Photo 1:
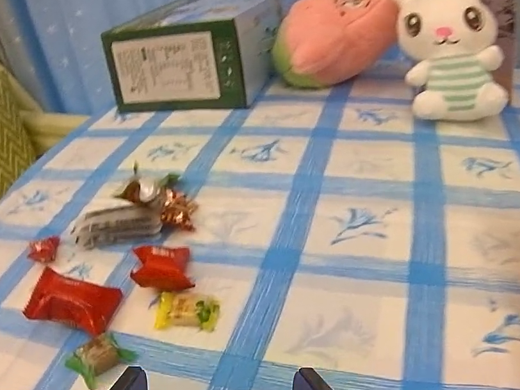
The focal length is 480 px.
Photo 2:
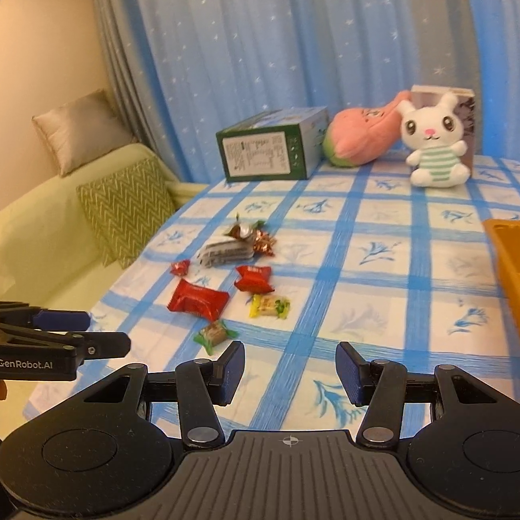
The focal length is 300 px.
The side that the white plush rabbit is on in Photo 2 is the right.
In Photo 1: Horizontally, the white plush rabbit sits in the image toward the right.
